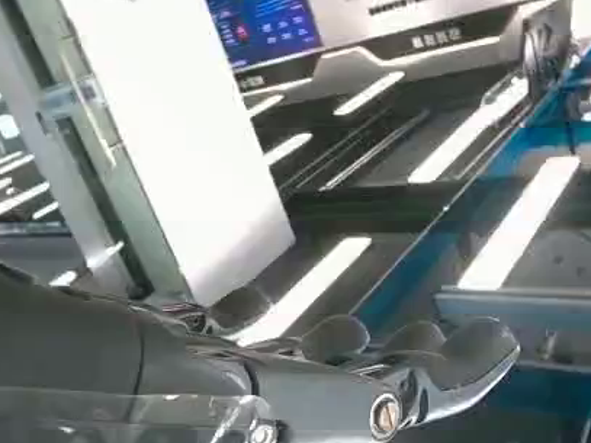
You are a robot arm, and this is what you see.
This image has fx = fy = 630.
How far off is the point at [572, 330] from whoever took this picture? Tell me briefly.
From the lens, the point at [572, 330] is about 247.0 centimetres away.
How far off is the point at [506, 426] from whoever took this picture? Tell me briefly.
From the lens, the point at [506, 426] is about 235.0 centimetres away.
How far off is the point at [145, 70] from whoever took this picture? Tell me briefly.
From the lens, the point at [145, 70] is about 369.0 centimetres away.
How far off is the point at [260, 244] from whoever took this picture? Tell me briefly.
From the lens, the point at [260, 244] is about 417.0 centimetres away.
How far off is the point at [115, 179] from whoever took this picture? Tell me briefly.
From the lens, the point at [115, 179] is about 380.8 centimetres away.
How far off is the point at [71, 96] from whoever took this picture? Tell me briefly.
From the lens, the point at [71, 96] is about 365.7 centimetres away.
